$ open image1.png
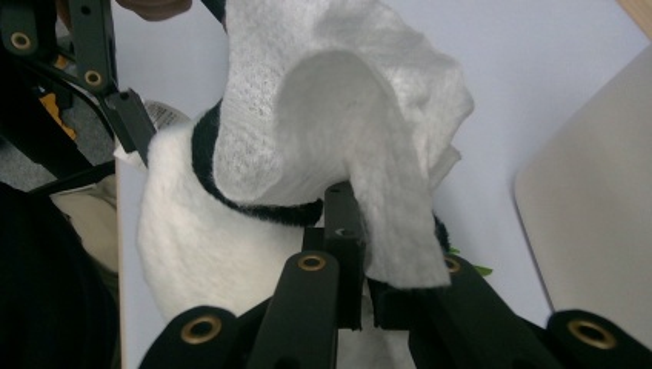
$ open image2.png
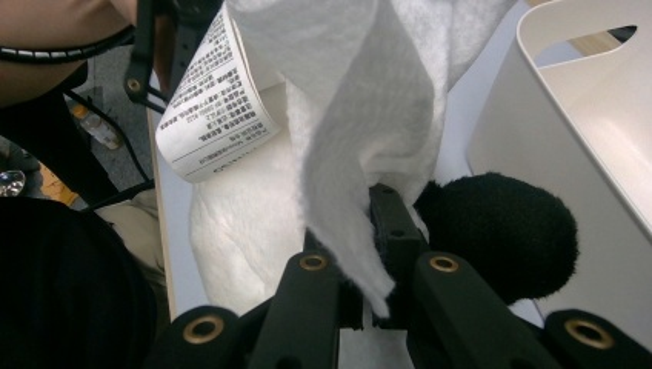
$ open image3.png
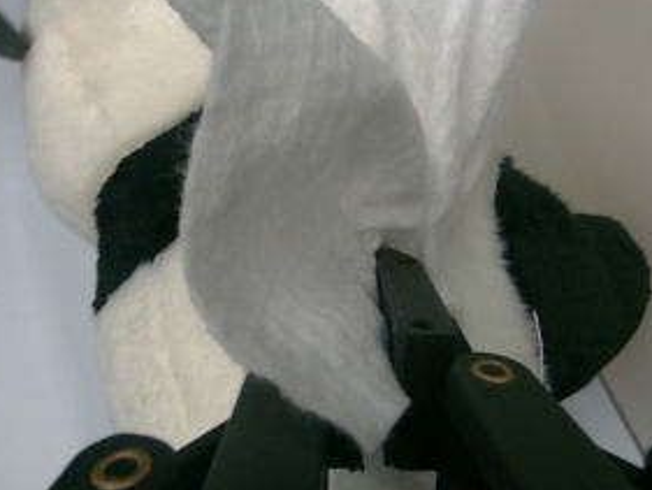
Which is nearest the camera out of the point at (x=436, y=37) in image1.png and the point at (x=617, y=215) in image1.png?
Should be the point at (x=617, y=215) in image1.png.

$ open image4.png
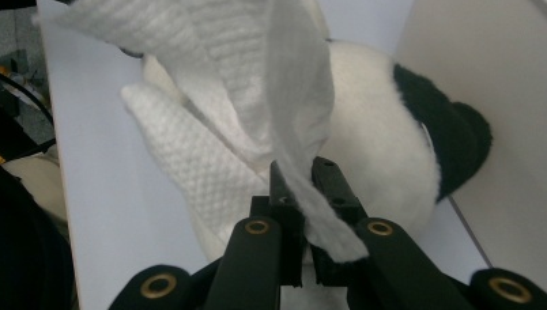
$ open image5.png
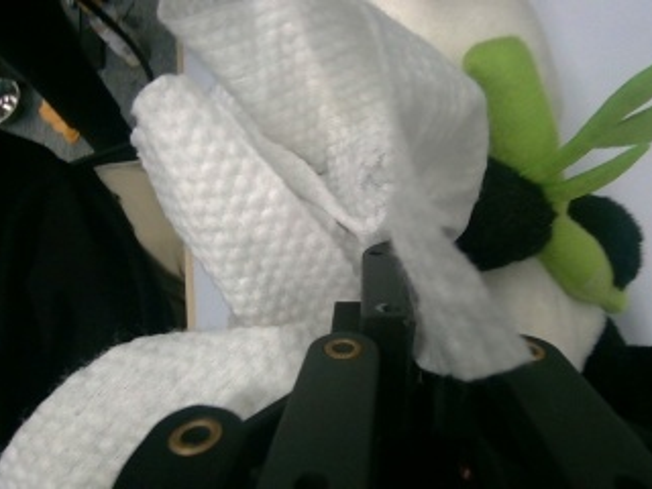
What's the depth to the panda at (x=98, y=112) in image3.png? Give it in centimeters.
14.1 centimetres, roughly.

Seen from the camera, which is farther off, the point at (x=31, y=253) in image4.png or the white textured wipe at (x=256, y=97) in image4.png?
The point at (x=31, y=253) in image4.png, by depth.

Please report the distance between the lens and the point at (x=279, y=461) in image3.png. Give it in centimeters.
Its depth is about 5.4 centimetres.

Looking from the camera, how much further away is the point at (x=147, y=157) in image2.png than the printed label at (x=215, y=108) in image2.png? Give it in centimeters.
That's about 108.7 centimetres.

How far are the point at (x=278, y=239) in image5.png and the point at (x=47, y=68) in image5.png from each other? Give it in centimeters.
I get 45.4 centimetres.

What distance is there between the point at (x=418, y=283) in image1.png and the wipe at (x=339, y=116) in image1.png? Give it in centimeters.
About 4.5 centimetres apart.

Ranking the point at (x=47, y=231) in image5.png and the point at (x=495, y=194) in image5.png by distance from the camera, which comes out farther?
The point at (x=47, y=231) in image5.png lies farther out.

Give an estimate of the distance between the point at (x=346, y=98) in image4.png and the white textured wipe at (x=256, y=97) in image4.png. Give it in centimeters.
Estimated: 4.7 centimetres.

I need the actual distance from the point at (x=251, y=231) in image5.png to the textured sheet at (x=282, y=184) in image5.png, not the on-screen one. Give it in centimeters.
I get 1.5 centimetres.

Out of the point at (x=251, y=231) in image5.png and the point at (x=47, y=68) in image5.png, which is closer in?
Looks like the point at (x=251, y=231) in image5.png.

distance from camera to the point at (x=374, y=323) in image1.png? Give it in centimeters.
About 8.0 centimetres from the camera.

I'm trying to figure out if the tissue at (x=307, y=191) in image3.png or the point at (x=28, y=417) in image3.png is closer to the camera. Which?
The tissue at (x=307, y=191) in image3.png is closer.

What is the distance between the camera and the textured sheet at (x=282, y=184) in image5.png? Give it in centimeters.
That's 12.2 centimetres.

